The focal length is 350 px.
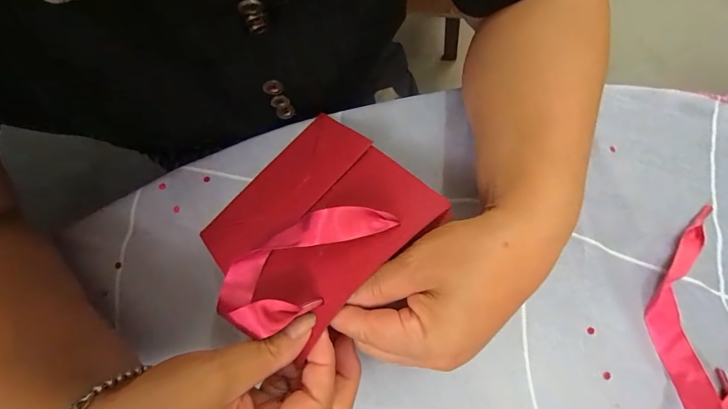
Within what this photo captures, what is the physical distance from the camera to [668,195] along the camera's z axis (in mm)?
274

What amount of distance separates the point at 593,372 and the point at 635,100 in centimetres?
22.0

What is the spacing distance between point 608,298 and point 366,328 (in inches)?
7.74

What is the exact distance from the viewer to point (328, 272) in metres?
0.209

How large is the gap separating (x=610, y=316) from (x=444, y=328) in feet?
0.568

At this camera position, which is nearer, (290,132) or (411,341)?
(411,341)

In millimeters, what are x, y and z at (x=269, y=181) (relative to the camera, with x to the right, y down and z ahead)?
(-73, -18, 271)

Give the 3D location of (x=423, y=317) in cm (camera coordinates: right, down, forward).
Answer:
(2.9, 5.5, 17.0)

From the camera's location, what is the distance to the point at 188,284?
0.891ft

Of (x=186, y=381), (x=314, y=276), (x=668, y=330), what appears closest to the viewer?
(x=186, y=381)

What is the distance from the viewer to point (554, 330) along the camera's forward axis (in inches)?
10.03

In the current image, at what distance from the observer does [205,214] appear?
0.933 ft

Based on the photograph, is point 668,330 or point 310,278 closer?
point 310,278

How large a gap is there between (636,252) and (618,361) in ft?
0.266

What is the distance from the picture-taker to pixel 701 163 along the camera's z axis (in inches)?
11.06

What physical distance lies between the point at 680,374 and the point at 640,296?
53mm

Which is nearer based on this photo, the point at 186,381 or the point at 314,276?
the point at 186,381

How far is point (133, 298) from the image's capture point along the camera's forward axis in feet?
0.871

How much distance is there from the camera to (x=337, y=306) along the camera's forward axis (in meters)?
0.199

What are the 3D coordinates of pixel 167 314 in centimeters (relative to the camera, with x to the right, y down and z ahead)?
(-14.9, 8.3, 26.3)

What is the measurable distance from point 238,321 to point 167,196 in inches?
5.85

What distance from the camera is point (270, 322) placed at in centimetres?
18.8

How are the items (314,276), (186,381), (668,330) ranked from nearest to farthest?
1. (186,381)
2. (314,276)
3. (668,330)
